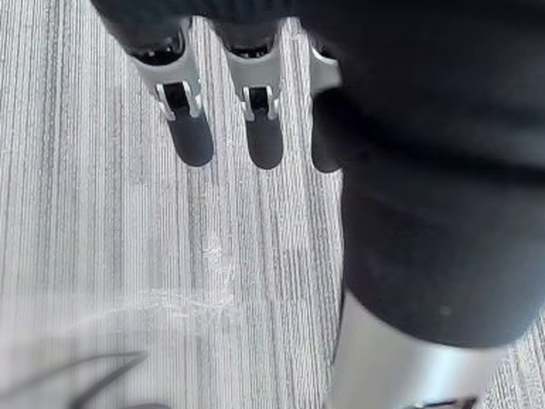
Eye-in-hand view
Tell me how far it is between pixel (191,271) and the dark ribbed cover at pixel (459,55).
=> 57.4 centimeters
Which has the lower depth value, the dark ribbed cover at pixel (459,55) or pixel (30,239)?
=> The dark ribbed cover at pixel (459,55) sits closer.
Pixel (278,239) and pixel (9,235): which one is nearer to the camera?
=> Pixel (9,235) is closer.
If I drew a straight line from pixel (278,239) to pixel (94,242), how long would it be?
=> I'd say 24.4 centimeters.
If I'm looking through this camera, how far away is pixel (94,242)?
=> Depth: 57.3 centimeters.
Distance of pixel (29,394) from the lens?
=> Approximately 50.9 centimeters.
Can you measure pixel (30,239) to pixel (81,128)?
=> roughly 16.1 centimeters
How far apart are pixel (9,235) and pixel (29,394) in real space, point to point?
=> The distance is about 18.8 centimeters.
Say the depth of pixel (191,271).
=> That's 59.3 centimeters.
